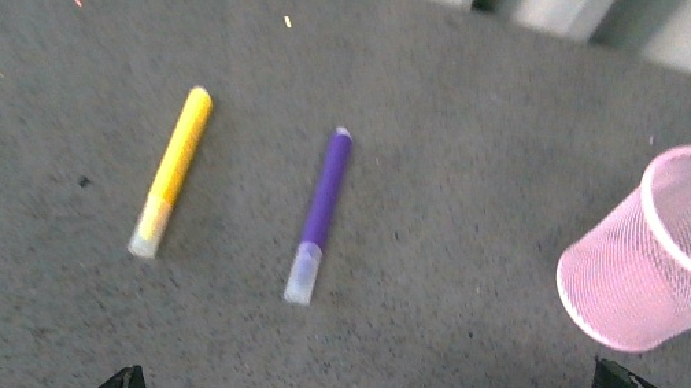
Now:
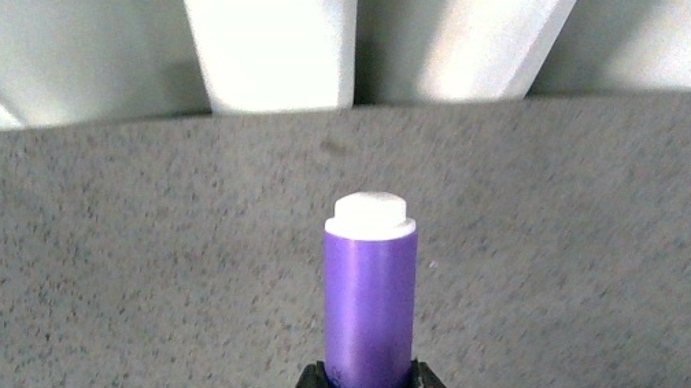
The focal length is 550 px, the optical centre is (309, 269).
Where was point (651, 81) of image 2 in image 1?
[666, 59]
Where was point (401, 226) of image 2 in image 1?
moved
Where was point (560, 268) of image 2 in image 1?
[572, 125]
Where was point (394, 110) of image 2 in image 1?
[494, 18]
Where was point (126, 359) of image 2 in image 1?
[296, 77]
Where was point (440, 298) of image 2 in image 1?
[492, 113]
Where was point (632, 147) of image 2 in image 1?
[642, 87]
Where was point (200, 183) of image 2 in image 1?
[364, 15]
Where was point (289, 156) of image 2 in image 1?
[422, 19]
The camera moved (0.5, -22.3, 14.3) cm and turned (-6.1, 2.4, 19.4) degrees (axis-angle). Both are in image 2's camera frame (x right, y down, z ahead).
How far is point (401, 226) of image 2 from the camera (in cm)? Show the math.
In image 1: it moved, so can't triangulate
Depth ≈ 8.8 cm
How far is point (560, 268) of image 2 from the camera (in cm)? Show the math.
In image 1: (572, 125)
Lens distortion: small
Without the rotation = (572, 125) rotated by (6.1, -2.4, -19.4) degrees = (481, -14)
Disparity in y = -14 - 268 = -282 px
Pixels from centre = -14 - 269 = -283 px
Depth = (focal length × move down - pixels from centre × move ahead) / disparity = (550 × (-22.3) - (-283) × 14.3) / (-282) = (-12265 - (-4046.9)) / (-282) = -8218.1 / (-282) = 29.1 cm
